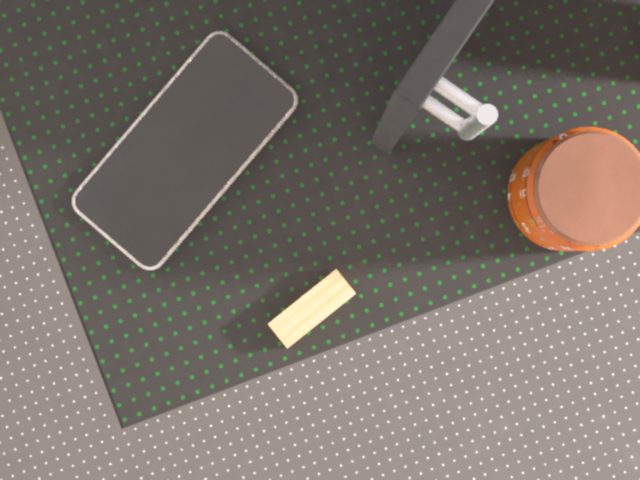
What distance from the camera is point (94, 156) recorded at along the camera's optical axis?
1.379 meters

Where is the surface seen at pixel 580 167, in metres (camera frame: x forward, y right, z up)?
(1.226, 0.150, 0.042)

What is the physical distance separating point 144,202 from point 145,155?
30 mm

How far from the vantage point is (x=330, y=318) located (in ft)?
4.521

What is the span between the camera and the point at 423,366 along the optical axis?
7.461 feet

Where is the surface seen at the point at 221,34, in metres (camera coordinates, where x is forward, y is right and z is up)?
(1.371, -0.063, 0.132)

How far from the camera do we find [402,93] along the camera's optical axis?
3.082ft

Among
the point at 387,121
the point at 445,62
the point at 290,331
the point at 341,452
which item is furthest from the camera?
the point at 341,452

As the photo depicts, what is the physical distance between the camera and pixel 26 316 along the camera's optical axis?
2.275 m

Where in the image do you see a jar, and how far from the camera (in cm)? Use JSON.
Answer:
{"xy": [577, 191], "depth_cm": 122.6}

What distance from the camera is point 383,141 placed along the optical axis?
1.290m

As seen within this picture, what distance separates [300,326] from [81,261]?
0.149 m

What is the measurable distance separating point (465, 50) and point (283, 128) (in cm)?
12.8

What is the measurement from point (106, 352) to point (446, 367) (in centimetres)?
93.9

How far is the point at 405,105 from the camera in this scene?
0.966 metres

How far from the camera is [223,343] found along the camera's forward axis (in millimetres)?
1378

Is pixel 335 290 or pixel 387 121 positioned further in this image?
pixel 335 290

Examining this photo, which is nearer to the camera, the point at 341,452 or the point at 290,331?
the point at 290,331
